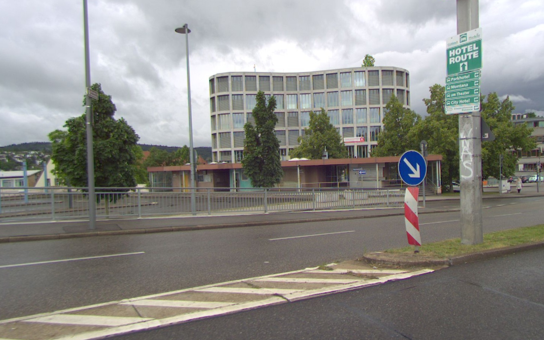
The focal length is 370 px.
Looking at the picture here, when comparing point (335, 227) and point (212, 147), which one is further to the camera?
point (212, 147)

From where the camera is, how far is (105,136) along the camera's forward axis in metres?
13.9

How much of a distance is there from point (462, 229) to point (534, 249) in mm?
1214

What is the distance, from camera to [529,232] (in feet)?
26.3

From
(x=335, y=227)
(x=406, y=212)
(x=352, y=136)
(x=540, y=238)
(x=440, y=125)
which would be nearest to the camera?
(x=406, y=212)

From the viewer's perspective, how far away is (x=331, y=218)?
44.1ft

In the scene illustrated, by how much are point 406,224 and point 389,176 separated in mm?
42760

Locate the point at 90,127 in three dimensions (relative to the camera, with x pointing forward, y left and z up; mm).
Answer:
(12679, 6093, 1363)

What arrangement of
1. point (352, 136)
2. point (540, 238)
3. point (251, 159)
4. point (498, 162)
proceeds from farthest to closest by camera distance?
point (352, 136) > point (498, 162) > point (251, 159) > point (540, 238)

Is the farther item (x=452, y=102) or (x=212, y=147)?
(x=212, y=147)

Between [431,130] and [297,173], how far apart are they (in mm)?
20538

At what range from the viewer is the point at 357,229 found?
10435mm

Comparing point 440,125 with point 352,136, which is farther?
point 352,136

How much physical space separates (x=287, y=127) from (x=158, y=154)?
27928 millimetres

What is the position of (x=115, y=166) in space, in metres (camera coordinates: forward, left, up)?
(12.68, 5.27, 0.13)

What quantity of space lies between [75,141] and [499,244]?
12.8m

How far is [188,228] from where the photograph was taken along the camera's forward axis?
11.0 m

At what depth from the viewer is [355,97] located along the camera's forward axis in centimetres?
7449

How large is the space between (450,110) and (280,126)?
6852cm

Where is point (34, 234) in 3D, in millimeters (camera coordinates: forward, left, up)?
(9240, 5760, -1509)

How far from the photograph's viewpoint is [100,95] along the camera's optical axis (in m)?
12.8

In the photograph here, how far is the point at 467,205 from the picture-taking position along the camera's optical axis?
719cm

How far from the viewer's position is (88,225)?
1024 cm
